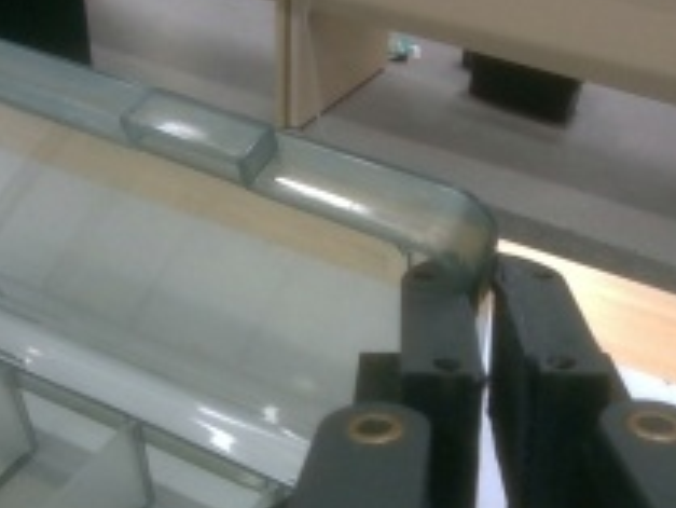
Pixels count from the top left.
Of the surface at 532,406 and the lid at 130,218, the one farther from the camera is the lid at 130,218.
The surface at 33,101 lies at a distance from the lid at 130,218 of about 3.8 centimeters.
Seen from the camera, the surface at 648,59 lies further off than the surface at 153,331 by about 117.3 centimeters.
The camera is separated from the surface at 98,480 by 20.8 centimeters.
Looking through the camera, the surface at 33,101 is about 11.0 centimeters away.
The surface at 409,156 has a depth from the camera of 176.3 centimeters.
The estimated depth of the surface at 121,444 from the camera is 21.3 centimeters.
